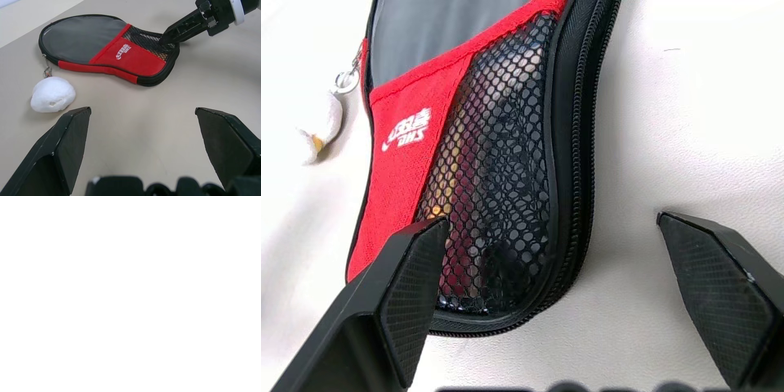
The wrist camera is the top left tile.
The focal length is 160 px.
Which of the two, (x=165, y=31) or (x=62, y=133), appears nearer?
(x=62, y=133)

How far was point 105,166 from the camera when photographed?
18.0 centimetres

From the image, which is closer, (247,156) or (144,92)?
(247,156)

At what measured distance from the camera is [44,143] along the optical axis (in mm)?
62

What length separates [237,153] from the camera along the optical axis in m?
0.065

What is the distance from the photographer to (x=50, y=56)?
28.1 cm

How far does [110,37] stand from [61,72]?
0.113 metres

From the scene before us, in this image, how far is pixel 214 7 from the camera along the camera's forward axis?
8.73 inches

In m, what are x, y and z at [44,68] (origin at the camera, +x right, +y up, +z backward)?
(-0.151, 0.053, -0.281)

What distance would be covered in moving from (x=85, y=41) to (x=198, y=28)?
200 millimetres

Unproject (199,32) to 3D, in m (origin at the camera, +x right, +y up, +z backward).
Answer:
(0.107, 0.102, -0.246)

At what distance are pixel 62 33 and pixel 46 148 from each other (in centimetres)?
32.7

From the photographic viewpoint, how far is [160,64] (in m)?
0.248

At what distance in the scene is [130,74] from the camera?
0.246 m

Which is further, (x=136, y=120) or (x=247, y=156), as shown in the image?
(x=136, y=120)

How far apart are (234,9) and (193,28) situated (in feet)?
0.183

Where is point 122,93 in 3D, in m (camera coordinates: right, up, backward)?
(-0.013, 0.009, -0.246)

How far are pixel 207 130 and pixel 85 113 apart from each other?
7.0 centimetres

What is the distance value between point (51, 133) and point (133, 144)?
13.9 centimetres

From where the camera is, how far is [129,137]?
19.9cm

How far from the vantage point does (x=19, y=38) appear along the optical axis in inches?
13.63

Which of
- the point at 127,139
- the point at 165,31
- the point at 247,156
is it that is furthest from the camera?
the point at 165,31

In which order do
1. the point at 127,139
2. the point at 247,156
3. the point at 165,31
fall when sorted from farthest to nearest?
the point at 165,31, the point at 127,139, the point at 247,156
